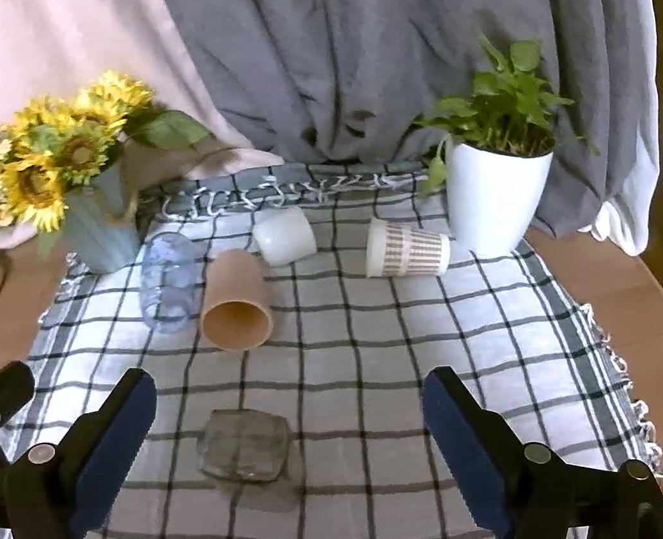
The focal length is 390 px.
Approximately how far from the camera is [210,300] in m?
0.378

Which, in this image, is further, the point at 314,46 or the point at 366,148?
the point at 366,148

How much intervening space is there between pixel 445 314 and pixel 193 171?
461 millimetres

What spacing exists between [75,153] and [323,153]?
1.224 feet

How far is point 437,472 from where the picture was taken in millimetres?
298

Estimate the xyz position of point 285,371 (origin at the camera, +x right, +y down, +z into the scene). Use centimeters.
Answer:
(-4.5, 10.3, 38.6)

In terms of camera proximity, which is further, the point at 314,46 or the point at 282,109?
the point at 282,109

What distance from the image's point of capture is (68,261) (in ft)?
1.811

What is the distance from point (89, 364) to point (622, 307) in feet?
2.219

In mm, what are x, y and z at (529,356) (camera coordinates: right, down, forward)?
(213, 92, 375)

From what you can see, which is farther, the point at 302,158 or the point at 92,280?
the point at 302,158

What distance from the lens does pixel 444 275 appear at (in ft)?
1.562

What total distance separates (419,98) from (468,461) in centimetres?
55.4

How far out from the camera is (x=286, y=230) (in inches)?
18.56

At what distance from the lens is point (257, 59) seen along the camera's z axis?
0.468 meters

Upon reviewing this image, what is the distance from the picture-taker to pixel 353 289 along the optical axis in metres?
0.467

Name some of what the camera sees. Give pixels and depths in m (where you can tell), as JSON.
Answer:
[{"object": "clear square glass coaster", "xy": [246, 446]}, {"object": "clear blue cup", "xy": [169, 285]}, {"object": "pink cup", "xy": [236, 311]}, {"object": "white cup", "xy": [284, 235], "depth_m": 0.471}, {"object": "patterned paper cup", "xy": [408, 248], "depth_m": 0.439}, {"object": "white plant pot", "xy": [494, 199], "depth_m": 0.431}]

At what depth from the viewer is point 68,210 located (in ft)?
1.343
